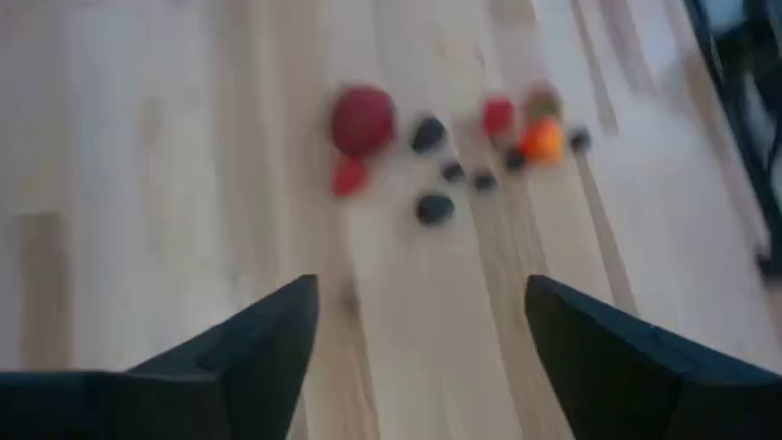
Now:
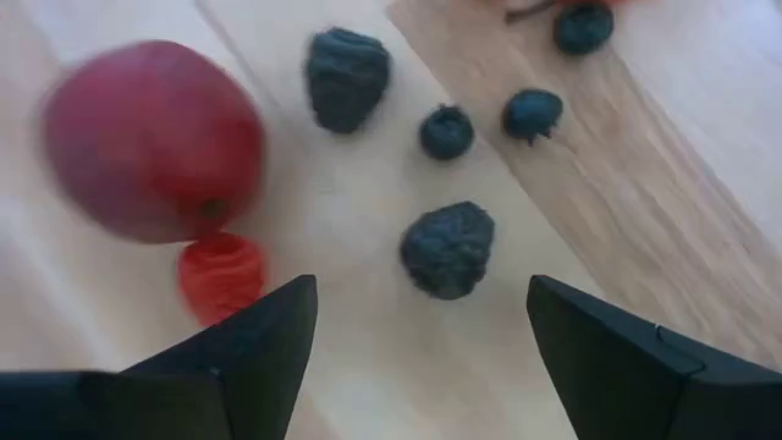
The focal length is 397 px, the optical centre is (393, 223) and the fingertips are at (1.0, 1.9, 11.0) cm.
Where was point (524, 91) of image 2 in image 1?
[487, 173]
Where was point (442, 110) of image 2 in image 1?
[455, 163]
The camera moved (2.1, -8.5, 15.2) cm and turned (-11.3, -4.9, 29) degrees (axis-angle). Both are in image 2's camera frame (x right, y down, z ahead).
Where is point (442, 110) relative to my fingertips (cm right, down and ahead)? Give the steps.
Same point in image 1: (455, 163)
Lens distortion: small
With the camera's turn undone = (455, 163) rotated by (11.3, 4.9, -29) degrees = (433, 48)
Disparity in y = 48 - 110 = -62 px
Pixels from centre = 48 - 223 = -175 px
Depth = (focal length × move down - pixels from centre × move ahead) / disparity = (397 × (-8.5) - (-175) × 15.2) / (-62) = (-3374.5 - (-2660)) / (-62) = -714.5 / (-62) = 11.5 cm
Right of the camera = (x - centre x) × depth / focal length = (442 - 393) × 11.5 / 397 = 1.4 cm
Down from the camera = (y - centre y) × depth / focal length = (110 - 223) × 11.5 / 397 = -3.3 cm
Offset = (right, down, depth) - fingertips = (1.4, -3.3, 11.5) - (1.0, 1.9, 11.0) = (0.4, -5.2, 0.5) cm
Between the fingers? no
